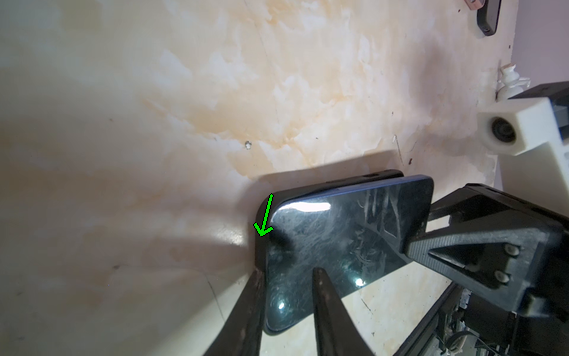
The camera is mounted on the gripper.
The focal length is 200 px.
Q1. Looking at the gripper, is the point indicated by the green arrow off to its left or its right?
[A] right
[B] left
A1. B

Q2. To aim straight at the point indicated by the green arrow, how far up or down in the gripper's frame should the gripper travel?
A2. 0.7 inches up

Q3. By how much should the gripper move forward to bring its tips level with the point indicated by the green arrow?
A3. 0.5 inches

